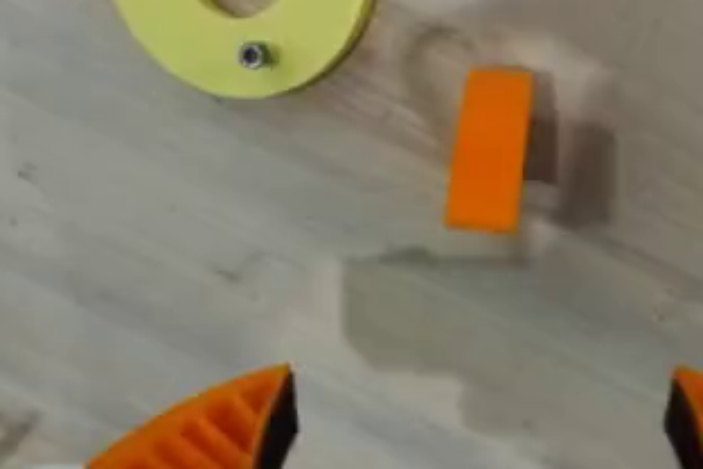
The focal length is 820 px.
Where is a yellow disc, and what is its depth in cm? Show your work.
Pixel: (253, 57)
Opposite edges: (127, 22), (363, 22)
Size in pixels = 363 - 127 = 236 px
Actual size ~ 8.1 cm
Depth = focal length * actual size / size in pixels = 820 * 8.1 / 236 = 28.1 cm
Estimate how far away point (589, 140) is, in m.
0.297
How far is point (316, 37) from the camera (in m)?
0.275
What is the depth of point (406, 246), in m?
0.315
